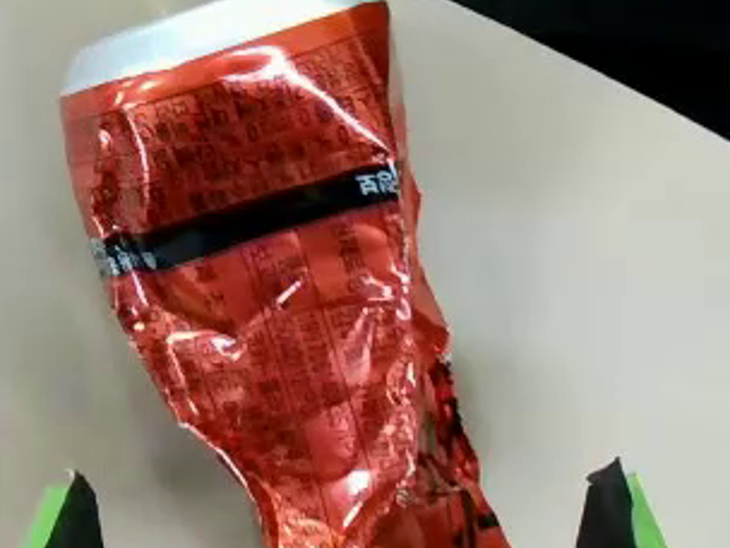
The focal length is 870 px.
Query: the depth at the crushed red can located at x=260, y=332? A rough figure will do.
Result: 12 cm or so.
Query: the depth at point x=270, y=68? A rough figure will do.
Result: 11 cm or so.
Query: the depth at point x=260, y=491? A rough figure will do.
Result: 12 cm or so.
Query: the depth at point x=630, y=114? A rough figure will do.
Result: 18 cm or so.
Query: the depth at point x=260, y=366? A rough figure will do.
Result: 12 cm or so.
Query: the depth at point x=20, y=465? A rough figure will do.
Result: 15 cm or so.
